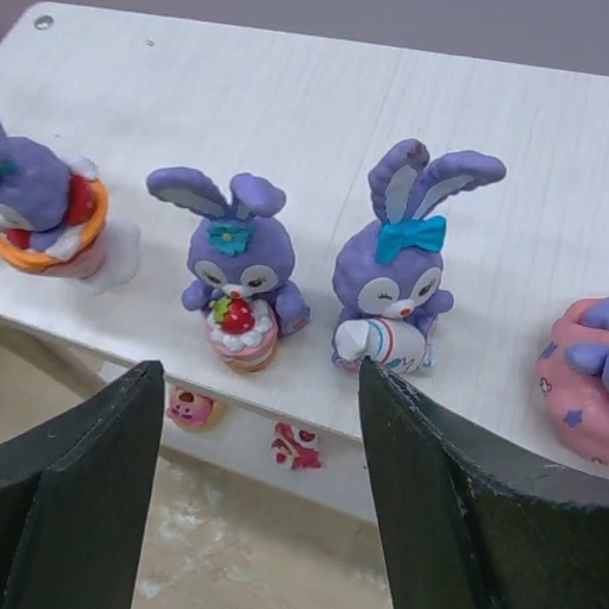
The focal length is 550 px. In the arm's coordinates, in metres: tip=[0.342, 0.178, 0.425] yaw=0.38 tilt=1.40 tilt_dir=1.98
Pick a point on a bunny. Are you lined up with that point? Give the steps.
Bunny: at (387, 271)
Spot straight below the gripper: (332, 545)
Error right in the picture: about 0.038 m
Error up in the picture: about 0.033 m
Picture right, in the arm's axes = (cos(yaw), sin(yaw)) = (cos(0.38), sin(0.38)) = (0.929, 0.371)
Picture up, in the arm's axes = (-sin(yaw), cos(yaw)) = (-0.371, 0.929)
Move = error right * picture right + error up * picture up = 0.038 * (0.929, 0.371) + 0.033 * (-0.371, 0.929) = (0.023, 0.045) m
New position = tip + move = (0.342, 0.178) + (0.023, 0.045) = (0.365, 0.223) m
Length of the move = sqrt(0.023^2 + 0.045^2) = 0.051 m
Lined up (within 0.02 m)? 0.051 >= 0.02, so no
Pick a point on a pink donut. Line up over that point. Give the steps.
Pink donut: at (592, 428)
Spot straight below the gripper: (332, 545)
Error right in the picture: about 0.095 m
Error up in the picture: about -0.009 m (as if seen from straight overhead; perspective puts the point's pixel above the landing spot)
Picture right, in the arm's axes = (cos(yaw), sin(yaw)) = (cos(0.38), sin(0.38)) = (0.929, 0.371)
Picture up, in the arm's axes = (-sin(yaw), cos(yaw)) = (-0.371, 0.929)
Move = error right * picture right + error up * picture up = 0.095 * (0.929, 0.371) + (-0.009) * (-0.371, 0.929) = (0.092, 0.027) m
New position = tip + move = (0.342, 0.178) + (0.092, 0.027) = (0.434, 0.205) m
Length of the move = sqrt(0.092^2 + 0.027^2) = 0.096 m
Already lined up (within 0.02 m)? 0.096 >= 0.02, so no
